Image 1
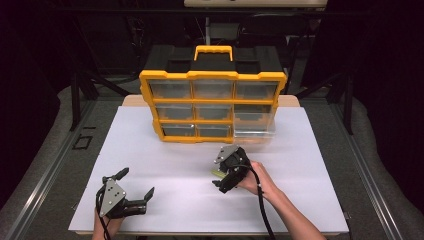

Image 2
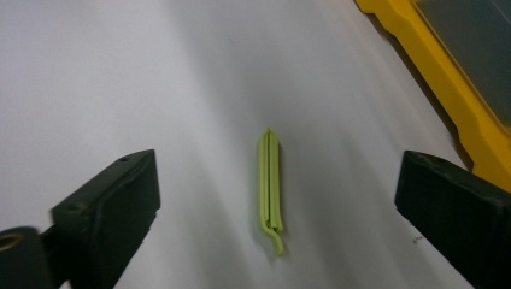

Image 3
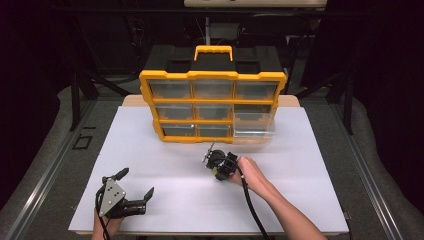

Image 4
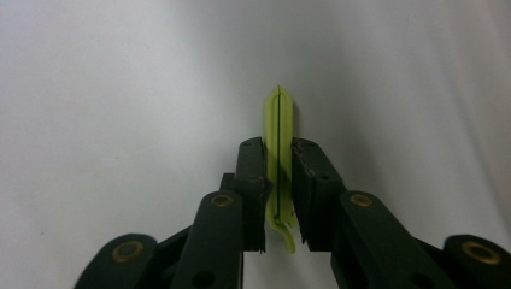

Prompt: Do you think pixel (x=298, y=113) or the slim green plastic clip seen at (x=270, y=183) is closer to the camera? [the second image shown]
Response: The slim green plastic clip seen at (x=270, y=183).

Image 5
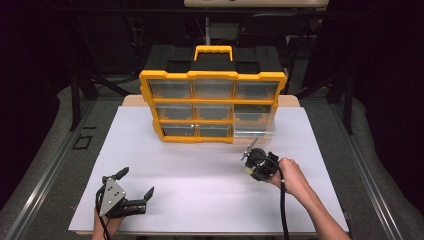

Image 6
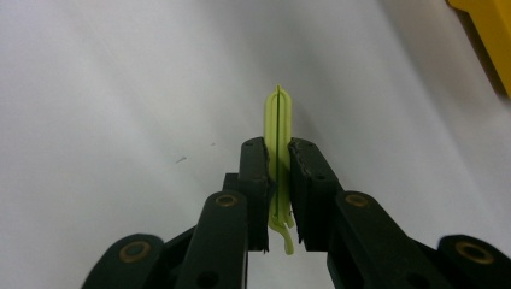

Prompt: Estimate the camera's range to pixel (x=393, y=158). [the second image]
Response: 0.166 m.

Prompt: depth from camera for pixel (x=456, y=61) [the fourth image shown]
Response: 0.120 m.

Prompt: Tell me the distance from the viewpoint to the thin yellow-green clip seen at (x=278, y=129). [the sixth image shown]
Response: 0.085 m.

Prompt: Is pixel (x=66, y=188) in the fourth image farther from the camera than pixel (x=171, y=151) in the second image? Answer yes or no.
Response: No.

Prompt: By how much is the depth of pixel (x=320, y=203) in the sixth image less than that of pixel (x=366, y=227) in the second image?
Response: 0.074 m.

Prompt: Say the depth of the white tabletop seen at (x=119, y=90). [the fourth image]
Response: 0.107 m.

